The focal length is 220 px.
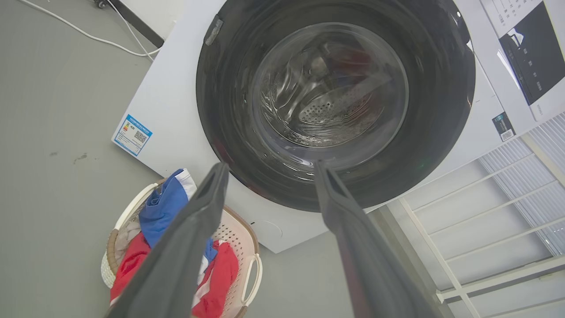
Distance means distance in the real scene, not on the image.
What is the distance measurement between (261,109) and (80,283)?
0.49 m

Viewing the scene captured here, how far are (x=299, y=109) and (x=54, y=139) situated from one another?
586 mm

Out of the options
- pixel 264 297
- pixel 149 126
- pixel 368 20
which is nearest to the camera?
pixel 368 20

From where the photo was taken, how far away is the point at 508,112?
38.7cm

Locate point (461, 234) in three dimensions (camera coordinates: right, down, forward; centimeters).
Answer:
(147.2, 66.2, 170.5)

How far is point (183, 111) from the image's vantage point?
479 mm

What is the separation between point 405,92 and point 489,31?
0.15 m

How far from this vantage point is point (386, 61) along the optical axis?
1.225 feet

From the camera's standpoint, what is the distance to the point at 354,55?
0.39m

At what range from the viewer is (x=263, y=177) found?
49.7cm

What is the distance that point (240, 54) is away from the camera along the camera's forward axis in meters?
0.38

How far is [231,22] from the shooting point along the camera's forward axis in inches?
13.28

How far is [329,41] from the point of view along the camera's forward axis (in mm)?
385

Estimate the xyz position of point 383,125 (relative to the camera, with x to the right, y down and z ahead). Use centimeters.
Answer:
(20.9, -5.6, 43.8)

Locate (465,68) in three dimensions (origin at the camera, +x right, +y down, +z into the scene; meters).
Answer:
(0.283, -0.130, 0.318)

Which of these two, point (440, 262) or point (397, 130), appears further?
point (440, 262)

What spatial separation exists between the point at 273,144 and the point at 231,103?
0.14 m

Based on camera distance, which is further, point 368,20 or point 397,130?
point 397,130

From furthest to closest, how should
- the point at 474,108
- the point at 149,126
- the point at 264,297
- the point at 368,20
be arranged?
the point at 264,297, the point at 149,126, the point at 474,108, the point at 368,20

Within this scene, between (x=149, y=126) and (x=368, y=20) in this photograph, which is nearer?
(x=368, y=20)

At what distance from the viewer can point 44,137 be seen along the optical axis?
1.581 feet

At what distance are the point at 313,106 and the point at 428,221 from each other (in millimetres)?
1943

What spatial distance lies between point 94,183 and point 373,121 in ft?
2.14
